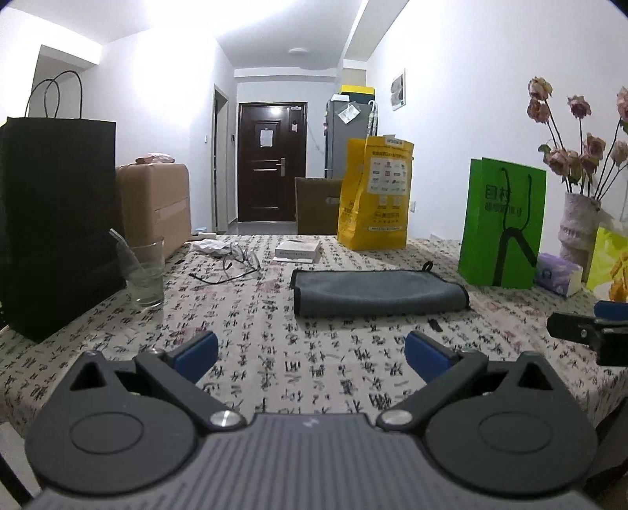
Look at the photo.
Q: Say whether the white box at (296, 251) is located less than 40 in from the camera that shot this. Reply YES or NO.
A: YES
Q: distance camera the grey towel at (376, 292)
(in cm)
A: 46.1 cm
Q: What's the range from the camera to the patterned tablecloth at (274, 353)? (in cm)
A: 33.9 cm
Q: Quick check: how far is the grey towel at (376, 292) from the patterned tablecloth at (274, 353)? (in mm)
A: 201 mm
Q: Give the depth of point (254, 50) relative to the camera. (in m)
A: 3.316 m
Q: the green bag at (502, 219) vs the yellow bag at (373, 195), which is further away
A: the yellow bag
